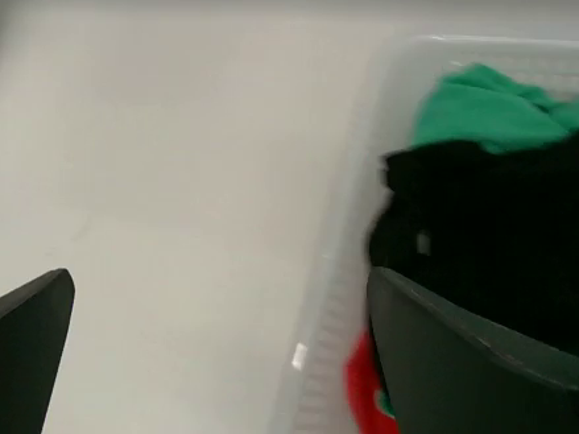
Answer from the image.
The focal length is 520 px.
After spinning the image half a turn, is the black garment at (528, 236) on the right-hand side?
no
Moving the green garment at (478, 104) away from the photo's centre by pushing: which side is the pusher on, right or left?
left
